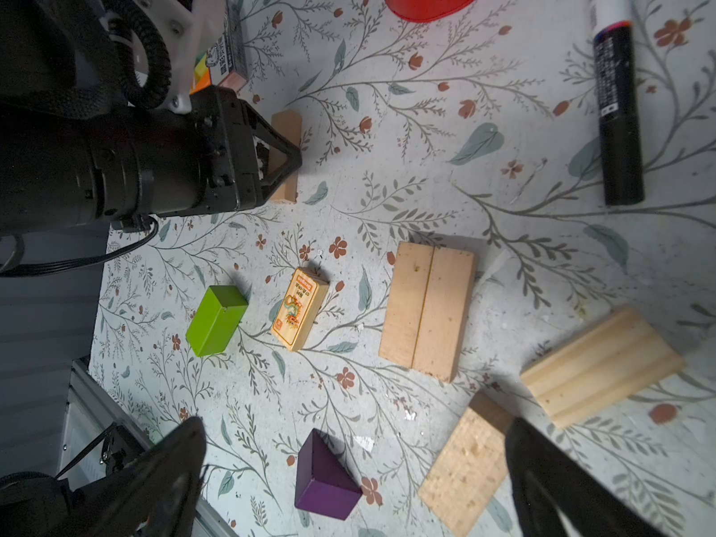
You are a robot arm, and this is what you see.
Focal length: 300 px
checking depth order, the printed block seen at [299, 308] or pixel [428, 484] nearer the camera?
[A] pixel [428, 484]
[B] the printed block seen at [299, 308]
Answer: [A] pixel [428, 484]
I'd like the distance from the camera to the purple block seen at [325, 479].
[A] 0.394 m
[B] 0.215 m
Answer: [B] 0.215 m
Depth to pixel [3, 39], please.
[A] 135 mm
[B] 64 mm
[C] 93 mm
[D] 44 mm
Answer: [C] 93 mm
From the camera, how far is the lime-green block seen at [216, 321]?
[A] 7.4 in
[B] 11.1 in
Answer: [B] 11.1 in
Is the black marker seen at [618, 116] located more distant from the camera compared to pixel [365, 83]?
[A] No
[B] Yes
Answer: [A] No
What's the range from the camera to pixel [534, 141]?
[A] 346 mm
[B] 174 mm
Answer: [B] 174 mm
